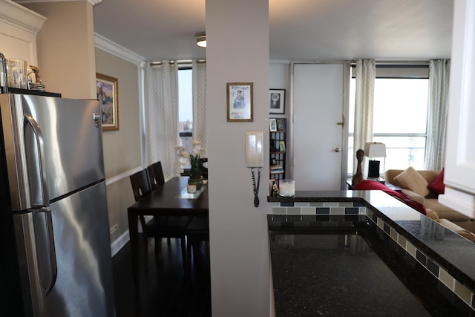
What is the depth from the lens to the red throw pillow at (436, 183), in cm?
430.9
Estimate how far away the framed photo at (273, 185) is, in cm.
201.2
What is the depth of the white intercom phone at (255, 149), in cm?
190.4
